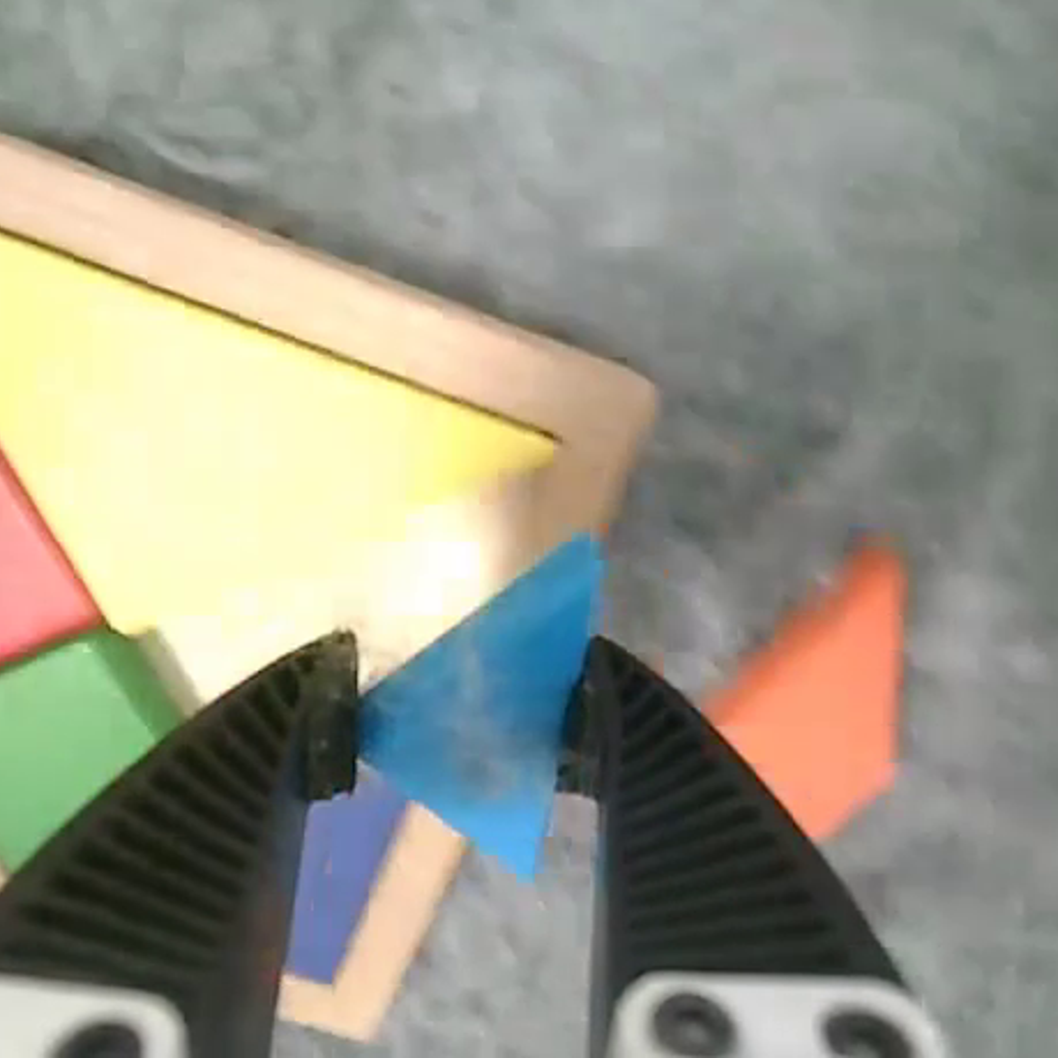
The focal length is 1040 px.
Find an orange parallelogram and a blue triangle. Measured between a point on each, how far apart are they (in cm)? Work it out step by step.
Orange parallelogram: pixel (812, 685), depth ≈ 15.2 cm
Blue triangle: pixel (489, 715), depth ≈ 11.6 cm
Difference across the image ≈ 4.8 cm
Depth difference = 15.2 - 11.6 = 3.6 cm
Distance = √(difference across the image² + depth difference²) = √(4.8² + 3.6²) = 6.0 cm
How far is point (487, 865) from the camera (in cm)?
17.6
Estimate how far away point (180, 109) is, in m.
0.14
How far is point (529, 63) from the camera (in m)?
0.14
